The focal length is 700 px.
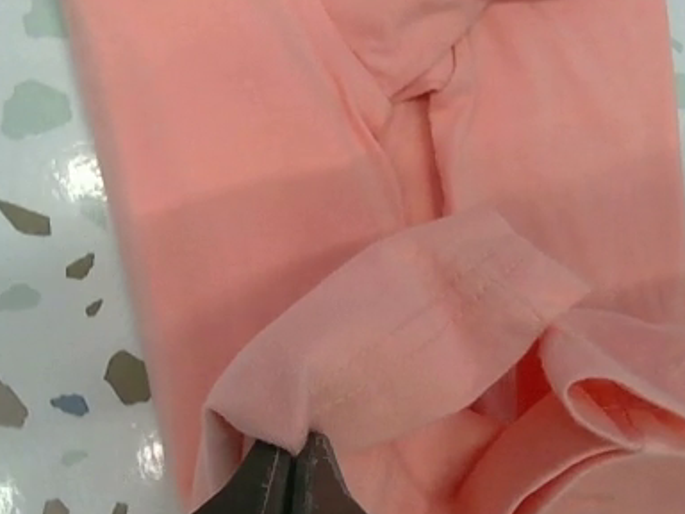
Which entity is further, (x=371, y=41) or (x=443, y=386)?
(x=371, y=41)

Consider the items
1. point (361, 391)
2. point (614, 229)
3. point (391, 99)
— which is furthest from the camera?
point (614, 229)

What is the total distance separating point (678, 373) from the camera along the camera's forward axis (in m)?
0.151

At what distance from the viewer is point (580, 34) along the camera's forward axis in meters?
0.269

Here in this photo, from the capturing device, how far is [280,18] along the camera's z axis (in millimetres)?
228

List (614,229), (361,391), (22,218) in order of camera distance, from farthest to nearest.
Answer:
(614,229), (22,218), (361,391)

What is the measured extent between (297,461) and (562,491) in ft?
0.226

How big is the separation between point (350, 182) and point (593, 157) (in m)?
0.103

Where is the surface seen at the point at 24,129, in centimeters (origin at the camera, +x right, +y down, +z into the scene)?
(-9.8, -3.9, 21.7)

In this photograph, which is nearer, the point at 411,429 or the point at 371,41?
the point at 411,429

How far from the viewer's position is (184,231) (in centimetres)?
22.5

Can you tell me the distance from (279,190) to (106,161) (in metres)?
0.056

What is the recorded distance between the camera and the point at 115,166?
0.732ft

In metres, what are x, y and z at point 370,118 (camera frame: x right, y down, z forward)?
(0.009, -0.046, 0.241)

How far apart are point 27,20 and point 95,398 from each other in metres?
0.119

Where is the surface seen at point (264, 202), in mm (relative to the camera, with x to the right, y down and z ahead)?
(-25, -17, 230)

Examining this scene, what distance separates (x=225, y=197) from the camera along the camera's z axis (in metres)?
0.227

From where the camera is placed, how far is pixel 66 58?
8.68 inches

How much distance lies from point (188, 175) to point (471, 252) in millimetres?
103

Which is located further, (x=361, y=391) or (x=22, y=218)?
(x=22, y=218)

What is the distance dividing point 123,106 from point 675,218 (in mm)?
219

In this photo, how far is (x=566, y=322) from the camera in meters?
0.166

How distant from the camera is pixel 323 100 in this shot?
0.233m
